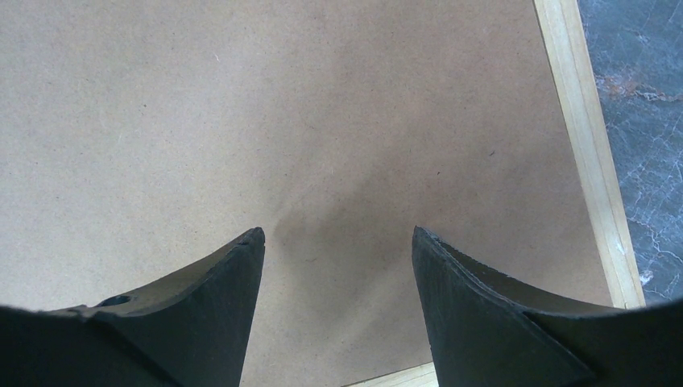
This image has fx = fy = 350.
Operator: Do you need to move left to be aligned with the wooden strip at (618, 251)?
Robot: no
